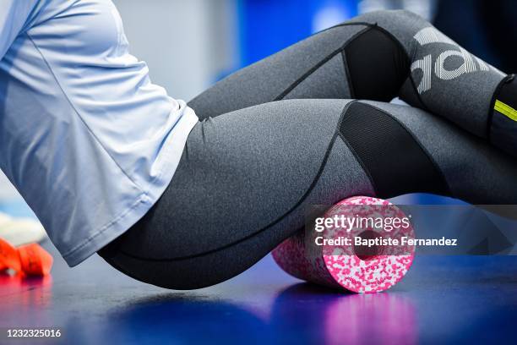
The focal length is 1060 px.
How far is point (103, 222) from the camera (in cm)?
154.3
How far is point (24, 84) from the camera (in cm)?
150.7
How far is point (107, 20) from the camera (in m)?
1.525
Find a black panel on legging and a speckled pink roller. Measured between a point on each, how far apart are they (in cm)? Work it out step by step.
Black panel on legging: pixel (389, 153), depth ≈ 166.0 cm
Speckled pink roller: pixel (347, 257), depth ≈ 167.8 cm
Gap across the image ≈ 17.7 cm
Depth gap = 167.8 − 166.0 = 1.8 cm
Straight-line distance = √(gap across the image² + depth gap²) = √(17.7² + 1.8²) = 17.8 cm
